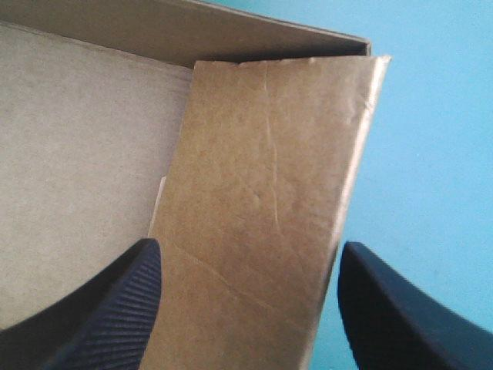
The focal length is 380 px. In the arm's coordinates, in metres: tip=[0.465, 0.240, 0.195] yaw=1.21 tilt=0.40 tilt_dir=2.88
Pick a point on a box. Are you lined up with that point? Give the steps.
Box: at (96, 75)
Spot straight below the gripper: (250, 261)
Offset right in the image ≈ -0.092 m
Offset up in the image ≈ 0.086 m
Image right, in the arm's axes = (cos(yaw), sin(yaw)) = (cos(1.21), sin(1.21)) = (0.353, 0.936)
Image up, in the arm's axes = (-sin(yaw), cos(yaw)) = (-0.936, 0.353)
Move = offset right · image right + offset up · image up = -0.092 · (0.353, 0.936) + 0.086 · (-0.936, 0.353) = (-0.113, -0.056) m
New position = tip + move = (0.465, 0.240) + (-0.113, -0.056) = (0.352, 0.184) m
Distance to move = √((-0.113)² + (-0.056)²) = 0.126 m
Lined up (within 0.02 m)? 0.126 ≥ 0.02, so no
